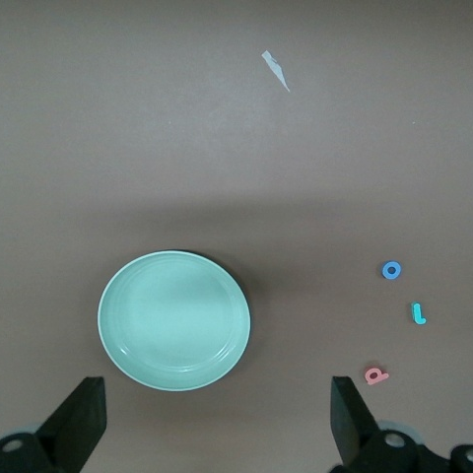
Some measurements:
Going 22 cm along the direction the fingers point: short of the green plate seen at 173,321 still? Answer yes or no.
Yes.
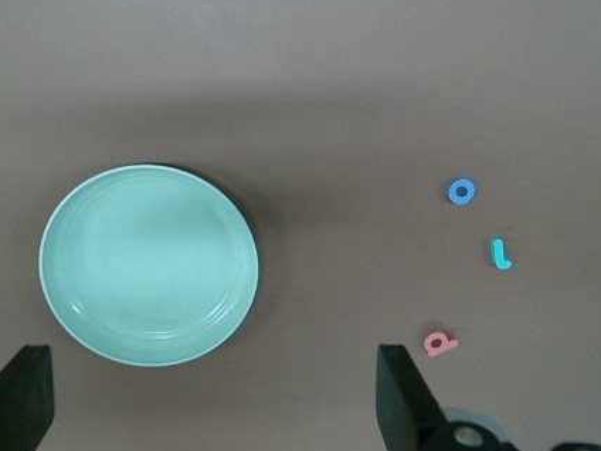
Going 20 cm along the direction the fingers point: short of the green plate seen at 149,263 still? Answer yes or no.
Yes.
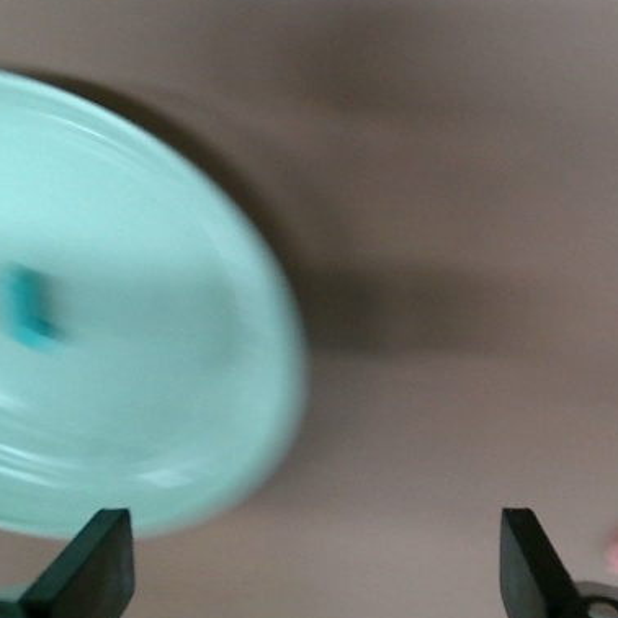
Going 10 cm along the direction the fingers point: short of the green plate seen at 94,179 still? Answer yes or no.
No.
